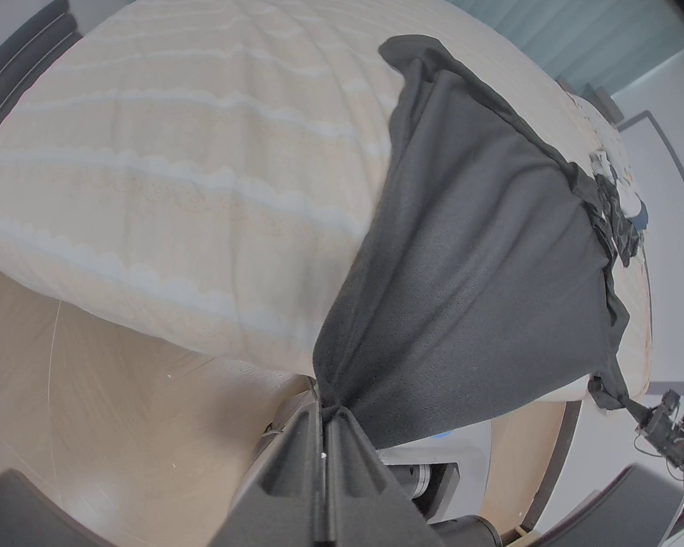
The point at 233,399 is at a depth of 468 millimetres.
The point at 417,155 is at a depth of 167 millimetres.
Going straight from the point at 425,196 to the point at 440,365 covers 124 millimetres.
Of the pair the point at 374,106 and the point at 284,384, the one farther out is the point at 284,384.
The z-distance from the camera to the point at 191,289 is 116 millimetres.
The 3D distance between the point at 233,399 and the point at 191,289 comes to 500 millimetres.
